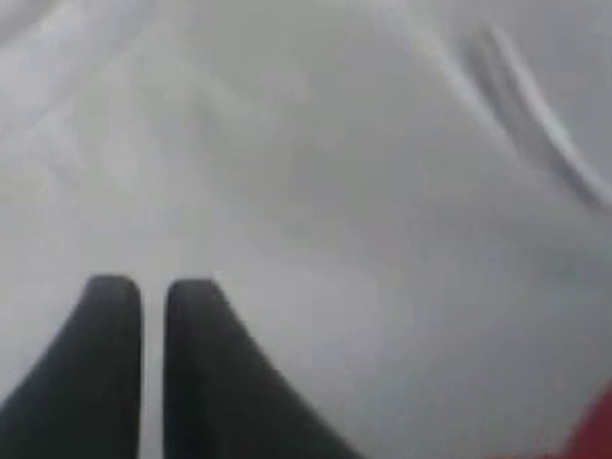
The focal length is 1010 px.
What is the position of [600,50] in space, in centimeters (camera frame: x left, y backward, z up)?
(-6.5, -23.6, 4.0)

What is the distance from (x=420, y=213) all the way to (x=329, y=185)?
0.019 meters

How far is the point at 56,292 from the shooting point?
16.9cm

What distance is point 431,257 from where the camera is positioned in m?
0.202

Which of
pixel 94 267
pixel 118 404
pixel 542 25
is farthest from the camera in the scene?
pixel 542 25

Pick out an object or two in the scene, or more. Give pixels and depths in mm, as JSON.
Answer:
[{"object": "collar", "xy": [36, 56], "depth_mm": 181}]

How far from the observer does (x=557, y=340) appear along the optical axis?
0.205 m

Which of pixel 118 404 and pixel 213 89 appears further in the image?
pixel 213 89

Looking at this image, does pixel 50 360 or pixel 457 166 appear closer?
pixel 50 360

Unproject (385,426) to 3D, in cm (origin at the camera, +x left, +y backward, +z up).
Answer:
(-1.3, -18.5, -3.4)

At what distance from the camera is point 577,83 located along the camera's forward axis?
23.0 cm

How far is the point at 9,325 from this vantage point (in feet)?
0.537

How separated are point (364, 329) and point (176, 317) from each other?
0.309ft

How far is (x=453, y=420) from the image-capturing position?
7.50 inches

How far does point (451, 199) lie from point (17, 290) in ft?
0.291

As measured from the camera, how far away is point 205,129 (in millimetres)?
191

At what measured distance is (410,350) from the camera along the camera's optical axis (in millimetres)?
192
